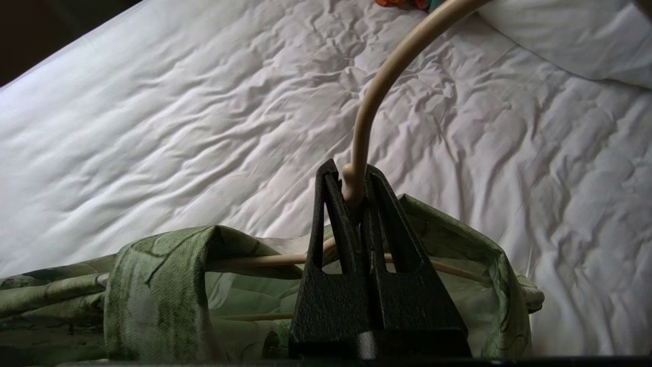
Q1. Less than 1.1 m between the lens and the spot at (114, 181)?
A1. yes

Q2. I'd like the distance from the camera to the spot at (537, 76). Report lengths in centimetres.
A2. 67.3

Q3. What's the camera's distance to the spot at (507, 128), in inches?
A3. 24.5

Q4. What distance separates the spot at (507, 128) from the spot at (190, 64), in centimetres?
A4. 64.2

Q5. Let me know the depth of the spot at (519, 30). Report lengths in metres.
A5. 0.678

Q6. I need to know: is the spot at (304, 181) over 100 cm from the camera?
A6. no

